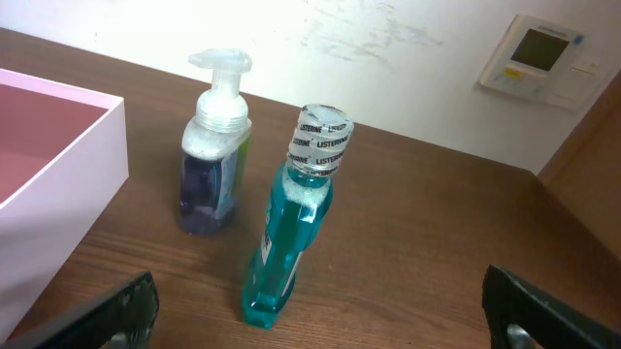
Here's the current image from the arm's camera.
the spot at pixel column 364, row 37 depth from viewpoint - 54.3 cm
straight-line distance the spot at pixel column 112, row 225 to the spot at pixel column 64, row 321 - 25.8 cm
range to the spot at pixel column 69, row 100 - 28.4 cm
